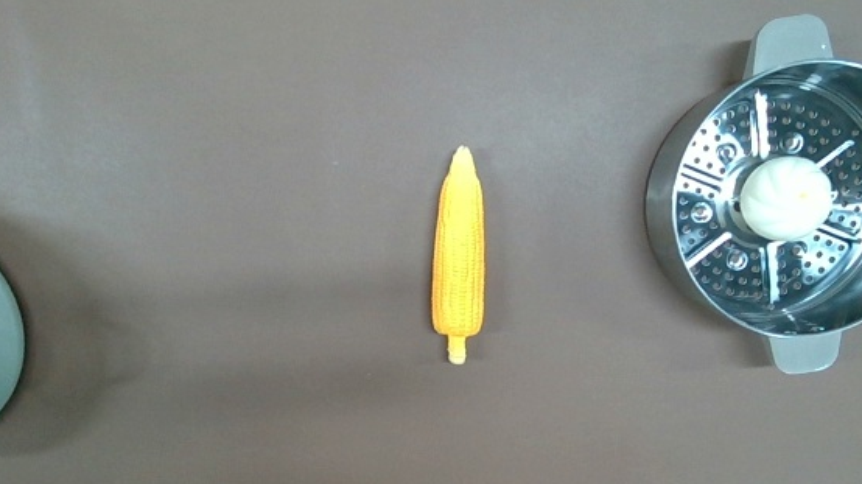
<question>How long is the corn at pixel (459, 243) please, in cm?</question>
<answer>21 centimetres</answer>
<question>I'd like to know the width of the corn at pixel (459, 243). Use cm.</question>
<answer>5 centimetres</answer>
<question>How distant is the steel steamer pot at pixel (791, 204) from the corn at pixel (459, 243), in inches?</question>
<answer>12 inches</answer>
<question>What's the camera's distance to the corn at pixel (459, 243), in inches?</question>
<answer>22 inches</answer>
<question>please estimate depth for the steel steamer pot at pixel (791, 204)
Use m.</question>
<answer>0.54 metres</answer>
